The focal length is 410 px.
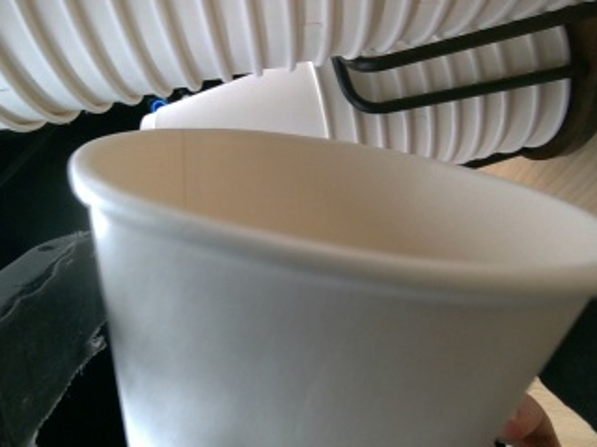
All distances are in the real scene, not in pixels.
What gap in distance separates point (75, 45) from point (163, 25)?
32mm

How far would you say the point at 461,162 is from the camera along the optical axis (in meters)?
0.252

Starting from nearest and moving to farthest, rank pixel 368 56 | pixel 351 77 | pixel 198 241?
1. pixel 198 241
2. pixel 368 56
3. pixel 351 77

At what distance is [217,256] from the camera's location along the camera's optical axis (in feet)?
0.138

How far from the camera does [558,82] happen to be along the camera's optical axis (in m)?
0.215

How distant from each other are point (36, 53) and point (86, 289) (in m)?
0.105

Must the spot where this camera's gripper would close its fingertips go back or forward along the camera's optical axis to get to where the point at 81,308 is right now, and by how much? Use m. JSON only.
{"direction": "back", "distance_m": 0.041}

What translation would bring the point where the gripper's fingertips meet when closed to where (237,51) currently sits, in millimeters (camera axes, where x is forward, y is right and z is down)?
(36, -22, -71)

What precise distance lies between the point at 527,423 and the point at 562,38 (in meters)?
0.179

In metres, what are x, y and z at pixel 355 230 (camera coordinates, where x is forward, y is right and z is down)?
(0.112, 0.015, 0.002)

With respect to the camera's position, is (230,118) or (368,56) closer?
(368,56)

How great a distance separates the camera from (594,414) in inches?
2.90

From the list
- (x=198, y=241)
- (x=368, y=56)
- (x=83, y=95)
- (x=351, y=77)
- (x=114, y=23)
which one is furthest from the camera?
(x=351, y=77)

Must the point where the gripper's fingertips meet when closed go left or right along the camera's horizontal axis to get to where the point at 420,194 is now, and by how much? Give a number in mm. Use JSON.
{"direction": "right", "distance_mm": 32}

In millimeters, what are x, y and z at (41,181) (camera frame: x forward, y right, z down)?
(1427, -955, -157)

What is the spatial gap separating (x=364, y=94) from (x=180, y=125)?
0.105 m

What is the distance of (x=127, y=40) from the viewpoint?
133 mm

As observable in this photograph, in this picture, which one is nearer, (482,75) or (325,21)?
(325,21)

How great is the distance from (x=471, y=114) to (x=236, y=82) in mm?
129

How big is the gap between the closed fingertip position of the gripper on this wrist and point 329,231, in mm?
10

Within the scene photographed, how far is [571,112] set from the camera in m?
0.226

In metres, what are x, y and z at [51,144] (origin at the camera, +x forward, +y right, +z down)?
(1.412, -0.909, -0.292)

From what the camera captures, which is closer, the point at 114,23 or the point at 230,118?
the point at 114,23

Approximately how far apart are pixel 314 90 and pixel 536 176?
6.96 inches

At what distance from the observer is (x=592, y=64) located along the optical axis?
206mm

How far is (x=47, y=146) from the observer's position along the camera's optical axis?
4.626 ft

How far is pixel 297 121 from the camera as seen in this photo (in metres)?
0.219
